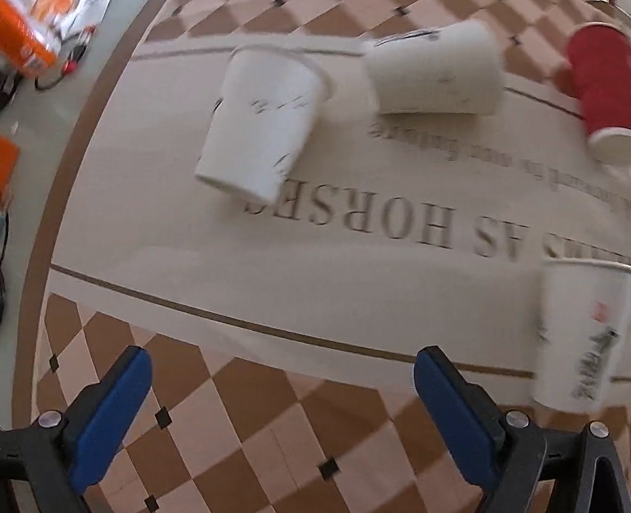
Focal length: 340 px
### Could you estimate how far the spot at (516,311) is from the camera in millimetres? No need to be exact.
203 mm

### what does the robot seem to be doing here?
picking up or sorting paper cups

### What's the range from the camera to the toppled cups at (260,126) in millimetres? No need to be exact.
178 mm

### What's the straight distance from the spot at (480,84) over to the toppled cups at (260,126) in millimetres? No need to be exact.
146 mm

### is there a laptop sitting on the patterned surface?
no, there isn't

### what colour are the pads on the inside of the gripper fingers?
the gripper pads are blue.

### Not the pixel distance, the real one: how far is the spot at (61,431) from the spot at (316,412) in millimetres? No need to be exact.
167 mm

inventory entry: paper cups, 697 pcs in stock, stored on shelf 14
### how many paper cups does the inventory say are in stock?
the inventory lists 697 pcs of paper cups in stock.

